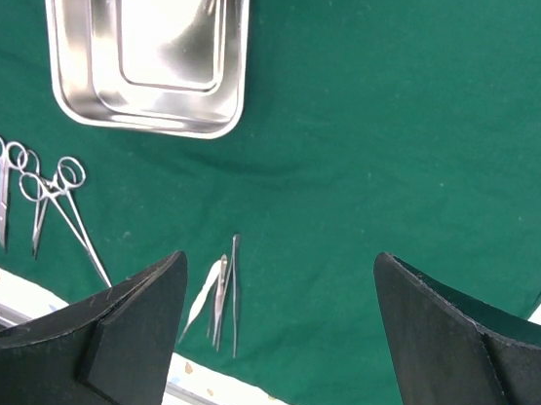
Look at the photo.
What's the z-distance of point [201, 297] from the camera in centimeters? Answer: About 39.9 centimeters.
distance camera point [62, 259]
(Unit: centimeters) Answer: About 42.1 centimeters.
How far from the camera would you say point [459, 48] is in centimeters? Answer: About 29.2 centimeters.
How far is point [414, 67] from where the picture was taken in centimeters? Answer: About 30.3 centimeters.
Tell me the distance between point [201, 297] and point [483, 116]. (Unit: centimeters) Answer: About 31.1 centimeters.
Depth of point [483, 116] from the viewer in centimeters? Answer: About 30.2 centimeters.
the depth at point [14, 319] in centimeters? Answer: About 46.6 centimeters.
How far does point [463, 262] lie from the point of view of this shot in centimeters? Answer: About 33.6 centimeters.
